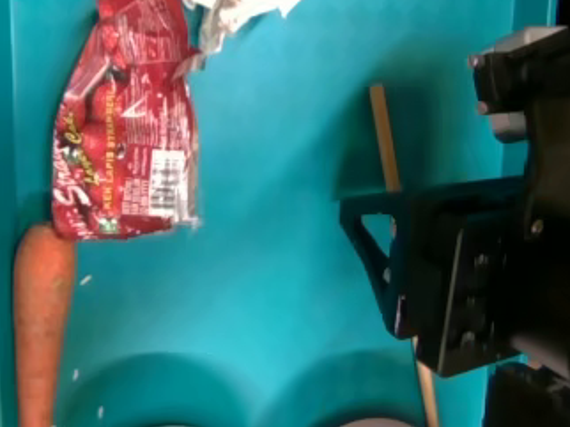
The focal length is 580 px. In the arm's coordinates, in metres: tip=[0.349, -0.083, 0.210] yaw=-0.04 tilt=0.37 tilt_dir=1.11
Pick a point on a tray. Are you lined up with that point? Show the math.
Tray: at (231, 341)
Where the gripper would land: (151, 201)
Offset right in the picture ≈ 0.045 m
Offset up in the picture ≈ -0.083 m
Picture right, in the arm's axes = (cos(yaw), sin(yaw)) = (cos(-0.04), sin(-0.04)) = (0.999, -0.040)
Picture up, in the arm's axes = (-sin(yaw), cos(yaw)) = (0.040, 0.999)
Move = offset right × picture right + offset up × picture up = 0.045 × (0.999, -0.040) + (-0.083) × (0.040, 0.999) = (0.042, -0.085) m
New position = tip + move = (0.349, -0.083) + (0.042, -0.085) = (0.391, -0.168) m
Length of the move = √(0.042² + (-0.085)²) = 0.095 m
Lined up (within 0.02 m)? 0.095 ≥ 0.02, so no
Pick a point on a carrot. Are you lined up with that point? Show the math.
Carrot: at (45, 256)
Where the gripper would land: (151, 201)
Offset right in the picture ≈ -0.051 m
Offset up in the picture ≈ -0.025 m
Picture right, in the arm's axes = (cos(yaw), sin(yaw)) = (cos(-0.04), sin(-0.04)) = (0.999, -0.040)
Picture up, in the arm's axes = (-sin(yaw), cos(yaw)) = (0.040, 0.999)
Move = offset right × picture right + offset up × picture up = -0.051 × (0.999, -0.040) + (-0.025) × (0.040, 0.999) = (-0.052, -0.023) m
New position = tip + move = (0.349, -0.083) + (-0.052, -0.023) = (0.297, -0.106) m
Length of the move = √((-0.052)² + (-0.023)²) = 0.057 m
Lined up (within 0.02 m)? 0.057 ≥ 0.02, so no
